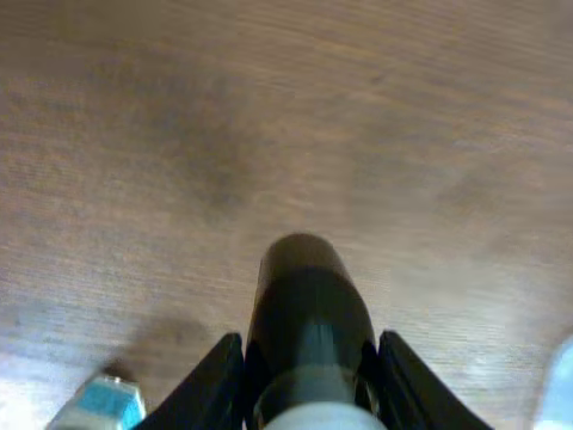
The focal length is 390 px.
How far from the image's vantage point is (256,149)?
0.199m

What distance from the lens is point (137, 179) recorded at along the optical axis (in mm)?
200

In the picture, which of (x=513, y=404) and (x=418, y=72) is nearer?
(x=418, y=72)

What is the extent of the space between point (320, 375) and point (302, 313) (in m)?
0.018

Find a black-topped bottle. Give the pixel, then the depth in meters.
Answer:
(308,312), 0.091 meters

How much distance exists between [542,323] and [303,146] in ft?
0.573

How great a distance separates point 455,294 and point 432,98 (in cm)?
10.9

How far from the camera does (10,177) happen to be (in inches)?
7.83

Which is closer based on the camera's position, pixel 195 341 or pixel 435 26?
pixel 435 26

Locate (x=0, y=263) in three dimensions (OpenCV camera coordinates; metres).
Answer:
(-0.144, 0.025, 0.206)

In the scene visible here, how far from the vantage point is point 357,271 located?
21.0 cm

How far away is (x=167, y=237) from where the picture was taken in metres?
0.205

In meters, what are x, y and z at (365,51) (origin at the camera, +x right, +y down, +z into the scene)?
(0.040, -0.082, 0.192)

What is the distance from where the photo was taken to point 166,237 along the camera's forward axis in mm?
205

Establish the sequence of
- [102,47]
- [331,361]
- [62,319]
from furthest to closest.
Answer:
[62,319] → [102,47] → [331,361]

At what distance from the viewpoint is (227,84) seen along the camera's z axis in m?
0.194

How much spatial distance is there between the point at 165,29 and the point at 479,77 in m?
0.159

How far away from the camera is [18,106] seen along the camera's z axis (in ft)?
0.636
